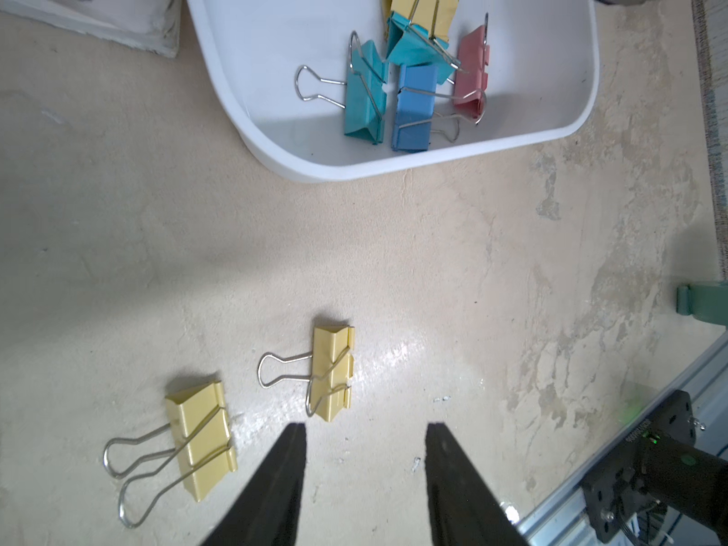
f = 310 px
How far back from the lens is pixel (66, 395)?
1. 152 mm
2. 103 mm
1
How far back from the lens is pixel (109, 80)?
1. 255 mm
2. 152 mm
2
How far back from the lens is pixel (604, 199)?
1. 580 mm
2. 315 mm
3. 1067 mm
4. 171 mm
2
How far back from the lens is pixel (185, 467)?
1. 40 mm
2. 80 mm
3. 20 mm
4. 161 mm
4
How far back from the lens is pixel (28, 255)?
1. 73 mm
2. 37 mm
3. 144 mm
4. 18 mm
3
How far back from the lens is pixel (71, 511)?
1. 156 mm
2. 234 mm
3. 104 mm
1
